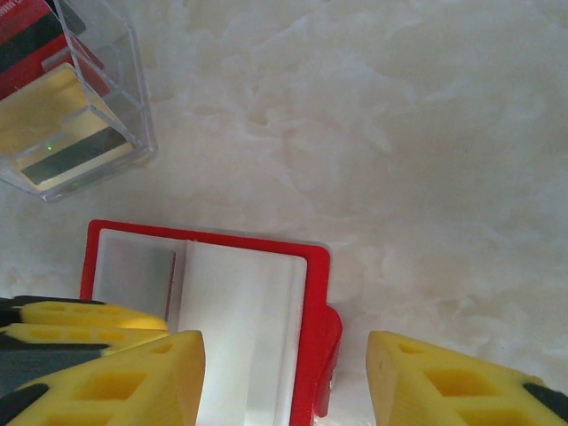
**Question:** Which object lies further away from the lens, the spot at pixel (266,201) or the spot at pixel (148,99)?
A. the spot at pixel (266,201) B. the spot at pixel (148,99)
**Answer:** B

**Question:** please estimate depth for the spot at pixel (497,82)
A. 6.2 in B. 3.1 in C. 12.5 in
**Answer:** A

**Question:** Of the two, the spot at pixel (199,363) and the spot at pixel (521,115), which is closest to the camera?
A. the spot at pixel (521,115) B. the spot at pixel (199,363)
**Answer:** B

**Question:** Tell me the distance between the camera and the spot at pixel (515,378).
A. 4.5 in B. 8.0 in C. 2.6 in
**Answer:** C

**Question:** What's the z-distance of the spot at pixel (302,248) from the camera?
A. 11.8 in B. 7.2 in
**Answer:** B

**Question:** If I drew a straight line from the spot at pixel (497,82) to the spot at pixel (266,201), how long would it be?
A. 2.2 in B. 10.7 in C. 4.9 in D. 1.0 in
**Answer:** C

